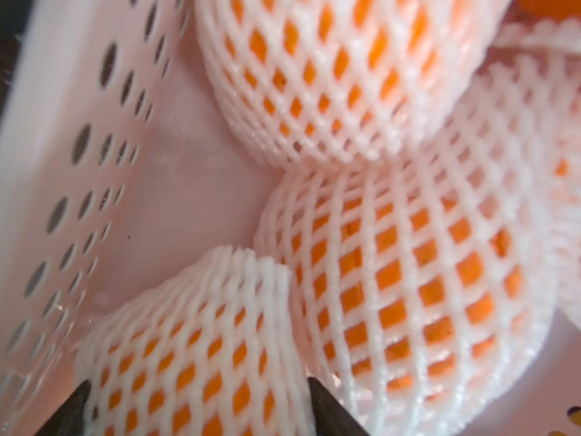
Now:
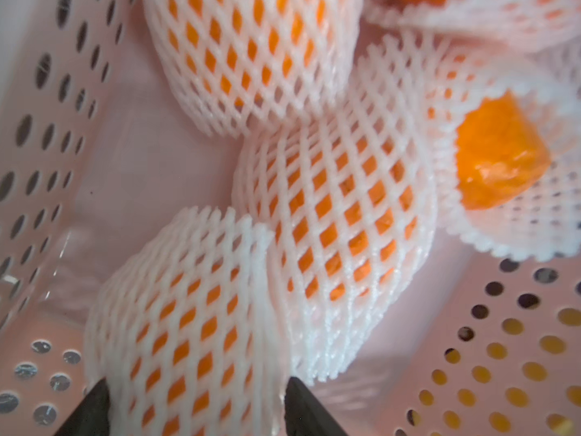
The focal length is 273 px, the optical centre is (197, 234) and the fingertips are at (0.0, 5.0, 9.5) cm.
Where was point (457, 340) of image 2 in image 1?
[568, 422]
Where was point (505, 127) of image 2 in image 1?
out of view
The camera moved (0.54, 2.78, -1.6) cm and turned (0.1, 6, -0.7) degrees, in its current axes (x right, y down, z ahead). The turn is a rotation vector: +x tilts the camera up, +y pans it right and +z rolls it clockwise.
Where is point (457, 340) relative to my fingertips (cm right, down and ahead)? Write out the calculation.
Same point in image 1: (568, 422)
Lens distortion: small
Without the rotation = (568, 422) rotated by (-0.1, -6, 0.7) degrees = (495, 404)
Shift in y = 404 − 340 = 64 px
Pixels from centre = 404 − 234 = 170 px
Depth = (focal length × move down − pixels from centre × move ahead) ÷ shift = (273 × 2.78 − 170 × (-1.6)) ÷ 64 = (758.94 − (-272)) ÷ 64 = 1030.94 ÷ 64 = 16.1 cm
Right of the camera ≈ 15.4 cm
Down from the camera ≈ 5.8 cm
Offset = (right, down, depth) − fingertips = (15.4, 5.8, 16.1) − (0.0, 5.0, 9.5) = (15.4, 0.8, 6.6) cm
Between the fingers? no
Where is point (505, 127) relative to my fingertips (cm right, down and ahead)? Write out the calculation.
Same point in image 1: out of view, so can't triangulate
Depth ≈ 9.3 cm
Right of the camera ≈ 10.6 cm
Down from the camera ≈ -3.4 cm
Offset = (right, down, depth) − fingertips = (10.6, -3.4, 9.3) − (0.0, 5.0, 9.5) = (10.6, -8.4, -0.2) cm
Between the fingers? no
